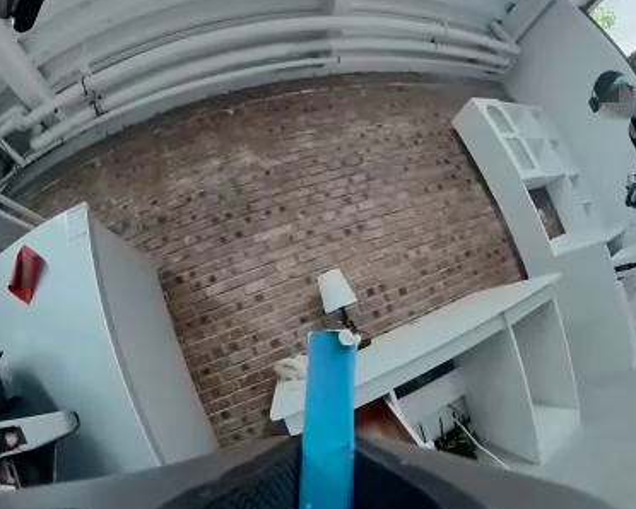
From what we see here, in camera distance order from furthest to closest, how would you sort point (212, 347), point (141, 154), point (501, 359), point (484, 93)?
point (484, 93) → point (141, 154) → point (212, 347) → point (501, 359)

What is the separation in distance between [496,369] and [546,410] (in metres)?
0.445

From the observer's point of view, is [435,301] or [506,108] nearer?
[435,301]

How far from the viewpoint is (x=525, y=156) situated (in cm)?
145.3

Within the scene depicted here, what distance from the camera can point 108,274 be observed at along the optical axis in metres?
0.675

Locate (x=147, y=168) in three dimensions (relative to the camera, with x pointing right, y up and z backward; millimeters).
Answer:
(-970, 532, -1364)

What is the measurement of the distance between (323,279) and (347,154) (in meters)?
0.840

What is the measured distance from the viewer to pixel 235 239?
4.276 ft

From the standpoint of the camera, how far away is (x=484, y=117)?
1.475 m

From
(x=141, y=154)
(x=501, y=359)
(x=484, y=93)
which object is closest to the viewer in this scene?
(x=501, y=359)

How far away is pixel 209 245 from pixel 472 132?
5.948 ft

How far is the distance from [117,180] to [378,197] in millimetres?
1523

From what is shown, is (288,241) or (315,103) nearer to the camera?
(288,241)

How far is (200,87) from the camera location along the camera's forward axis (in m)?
1.438

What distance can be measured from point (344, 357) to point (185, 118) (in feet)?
6.140

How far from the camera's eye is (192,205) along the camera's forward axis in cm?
132.8

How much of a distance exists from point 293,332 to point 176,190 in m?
0.991

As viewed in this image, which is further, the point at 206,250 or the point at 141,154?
the point at 141,154

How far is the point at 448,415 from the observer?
106.7 cm

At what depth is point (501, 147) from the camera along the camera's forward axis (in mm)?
1432

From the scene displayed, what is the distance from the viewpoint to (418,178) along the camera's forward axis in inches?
62.89

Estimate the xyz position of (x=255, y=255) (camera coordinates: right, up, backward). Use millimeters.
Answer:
(-313, 1, -1294)

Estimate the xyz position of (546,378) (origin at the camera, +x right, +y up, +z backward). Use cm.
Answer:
(108.9, -53.1, -87.3)
